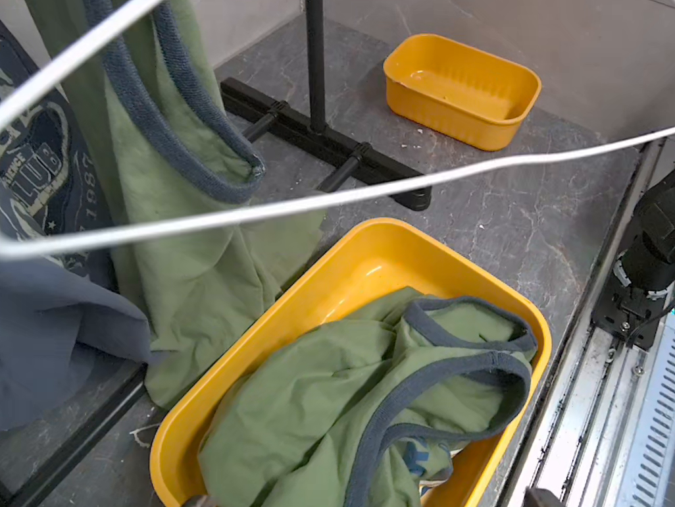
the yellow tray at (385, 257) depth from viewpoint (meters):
0.547
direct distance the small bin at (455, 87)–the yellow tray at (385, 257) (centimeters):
41.2
